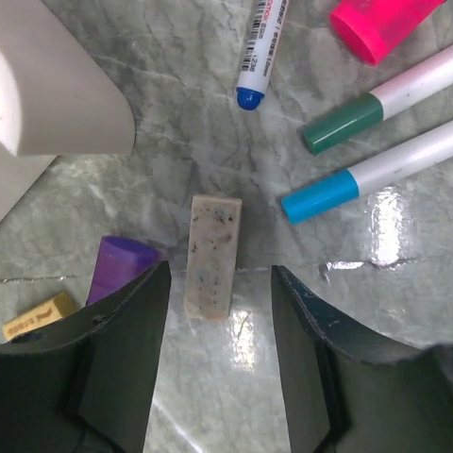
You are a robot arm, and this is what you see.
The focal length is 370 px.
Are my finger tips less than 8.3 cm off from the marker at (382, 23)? no
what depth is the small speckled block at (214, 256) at around 15.7 cm
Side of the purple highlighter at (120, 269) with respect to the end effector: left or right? left
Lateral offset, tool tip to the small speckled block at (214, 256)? 0.3 cm to the left
